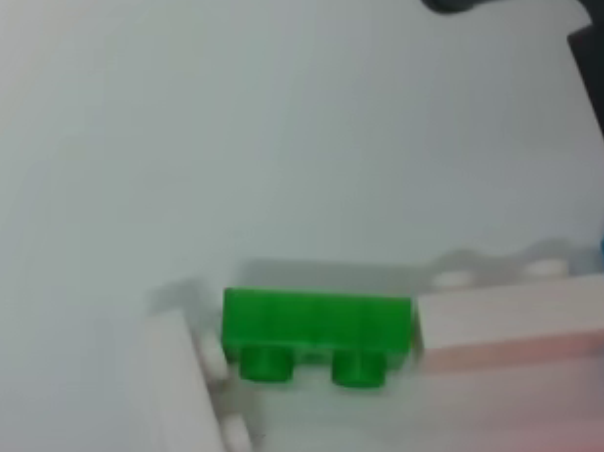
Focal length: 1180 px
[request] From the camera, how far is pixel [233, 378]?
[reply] 20.8 cm
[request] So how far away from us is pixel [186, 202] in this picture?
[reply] 22.0 cm
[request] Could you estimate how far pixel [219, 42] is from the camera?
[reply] 23.1 cm
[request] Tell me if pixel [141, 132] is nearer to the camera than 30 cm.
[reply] yep
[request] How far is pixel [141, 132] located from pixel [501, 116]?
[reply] 6.7 cm
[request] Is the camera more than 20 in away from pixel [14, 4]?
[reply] nope
